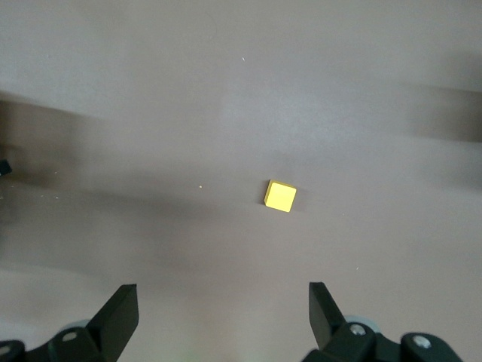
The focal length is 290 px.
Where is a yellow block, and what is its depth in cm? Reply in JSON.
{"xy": [280, 194], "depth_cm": 57.4}
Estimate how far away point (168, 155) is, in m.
0.61
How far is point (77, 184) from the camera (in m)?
0.63
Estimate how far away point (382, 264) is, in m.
0.65
